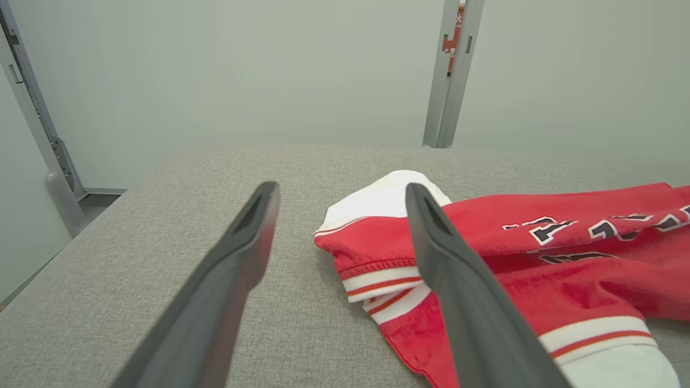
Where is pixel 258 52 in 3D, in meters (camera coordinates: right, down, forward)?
(-0.192, -0.314, 0.683)

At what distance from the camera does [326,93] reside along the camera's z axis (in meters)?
0.73

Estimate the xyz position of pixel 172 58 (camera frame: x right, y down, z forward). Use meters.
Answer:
(-0.391, -0.309, 0.685)

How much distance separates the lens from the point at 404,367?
207mm

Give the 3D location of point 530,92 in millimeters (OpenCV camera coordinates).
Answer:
(429, -235, 732)

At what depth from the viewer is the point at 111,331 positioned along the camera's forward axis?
21.9 cm

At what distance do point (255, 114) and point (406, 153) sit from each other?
0.45m

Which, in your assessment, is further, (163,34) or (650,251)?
(163,34)

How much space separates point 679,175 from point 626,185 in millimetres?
128

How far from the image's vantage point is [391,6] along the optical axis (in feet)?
2.09

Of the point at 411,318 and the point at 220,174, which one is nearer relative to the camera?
the point at 411,318

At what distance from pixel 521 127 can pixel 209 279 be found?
86.4 cm

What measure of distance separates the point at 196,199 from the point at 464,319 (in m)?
0.34

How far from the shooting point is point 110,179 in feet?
2.79

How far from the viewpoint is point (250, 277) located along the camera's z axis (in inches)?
3.18

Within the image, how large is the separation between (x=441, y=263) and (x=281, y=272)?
0.20 metres

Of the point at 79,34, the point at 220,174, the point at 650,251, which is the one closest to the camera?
the point at 650,251

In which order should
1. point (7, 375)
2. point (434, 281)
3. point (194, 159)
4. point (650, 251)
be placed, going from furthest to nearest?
1. point (194, 159)
2. point (650, 251)
3. point (7, 375)
4. point (434, 281)

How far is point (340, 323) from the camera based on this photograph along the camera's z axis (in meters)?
0.23

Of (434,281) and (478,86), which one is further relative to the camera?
(478,86)

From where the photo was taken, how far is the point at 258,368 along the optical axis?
0.666ft

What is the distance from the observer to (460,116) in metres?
0.77

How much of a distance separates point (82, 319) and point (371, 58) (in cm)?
66.1
